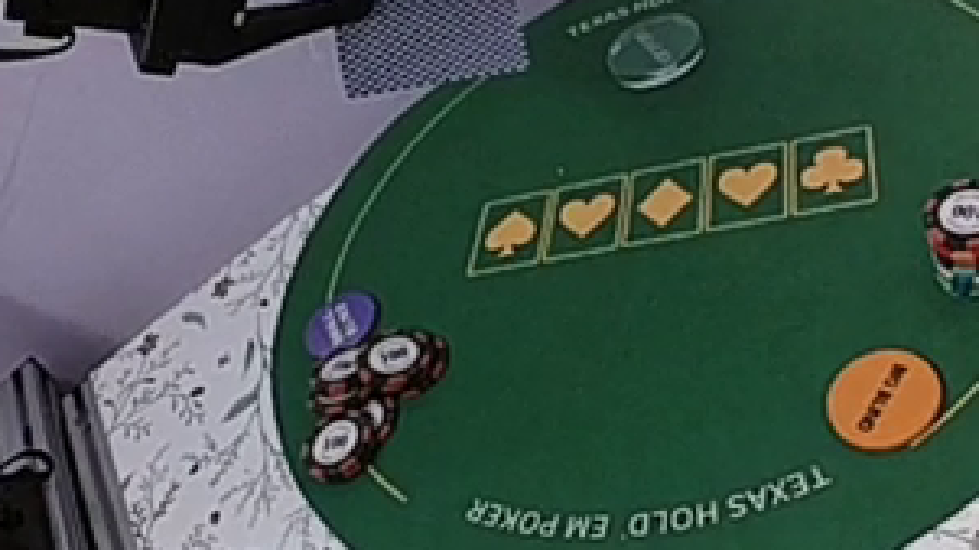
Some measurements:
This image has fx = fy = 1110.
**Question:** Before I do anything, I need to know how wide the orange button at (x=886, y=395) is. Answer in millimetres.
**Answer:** It's about 48 mm across.

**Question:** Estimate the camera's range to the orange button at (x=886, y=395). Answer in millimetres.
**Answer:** The camera is 447 mm from the orange button at (x=886, y=395).

